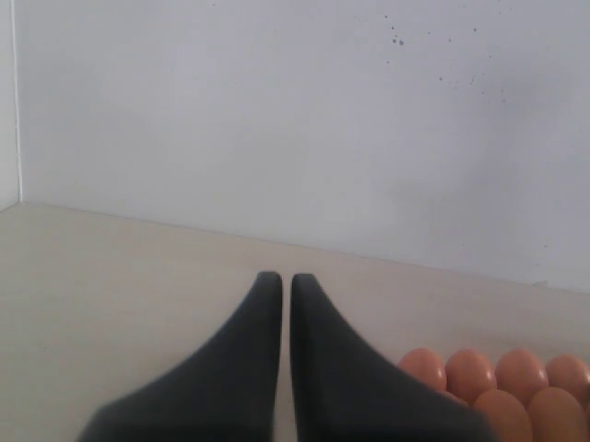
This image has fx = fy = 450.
Q: Where along the depth axis is the spot at pixel (138, 261), counting from the camera?
(A) 0.270 m
(B) 0.603 m
(C) 0.403 m
A: B
Q: Quick one: depth of the spot at pixel (318, 143)?
(A) 0.654 m
(B) 1.322 m
(C) 2.673 m
A: A
Q: Is the distance from the camera to the spot at pixel (259, 383) greater than the distance to the spot at pixel (485, 192)?
(A) Yes
(B) No
A: B
Q: Please report the distance between the lens and the spot at pixel (288, 20).
(A) 0.157 m
(B) 0.245 m
(C) 0.380 m
(D) 0.592 m
A: D
Q: What is the depth value of the spot at pixel (131, 161)?
(A) 1.175 m
(B) 0.703 m
A: B
